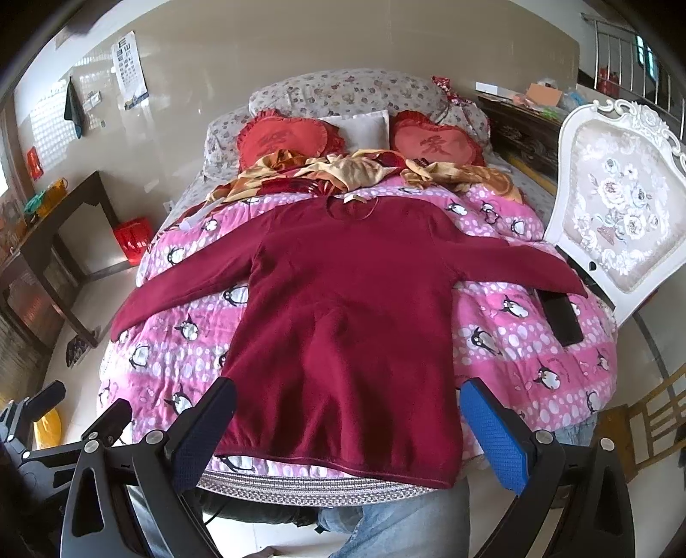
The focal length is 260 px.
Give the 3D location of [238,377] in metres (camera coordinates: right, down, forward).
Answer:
(-0.141, 0.097, 0.325)

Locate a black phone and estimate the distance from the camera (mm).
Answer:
[563, 317], 386 mm

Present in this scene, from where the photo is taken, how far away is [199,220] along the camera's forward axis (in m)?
0.57

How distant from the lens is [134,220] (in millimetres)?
1273

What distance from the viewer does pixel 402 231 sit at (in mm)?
474

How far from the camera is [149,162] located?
1082mm

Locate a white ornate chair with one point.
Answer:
(618, 206)

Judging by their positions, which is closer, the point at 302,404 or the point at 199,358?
the point at 302,404

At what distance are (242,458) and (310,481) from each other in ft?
0.29

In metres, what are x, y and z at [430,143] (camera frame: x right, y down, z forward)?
(0.345, -0.644, 0.887)

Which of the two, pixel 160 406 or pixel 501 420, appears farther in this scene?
pixel 160 406

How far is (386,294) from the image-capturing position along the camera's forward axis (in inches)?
16.11

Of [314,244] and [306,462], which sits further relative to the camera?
[314,244]

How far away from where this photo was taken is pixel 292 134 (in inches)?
31.03

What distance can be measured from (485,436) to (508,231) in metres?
0.69

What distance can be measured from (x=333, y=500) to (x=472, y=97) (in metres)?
1.79

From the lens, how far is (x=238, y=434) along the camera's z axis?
27.2cm

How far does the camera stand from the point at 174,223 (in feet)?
2.08

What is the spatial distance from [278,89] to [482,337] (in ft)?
3.80
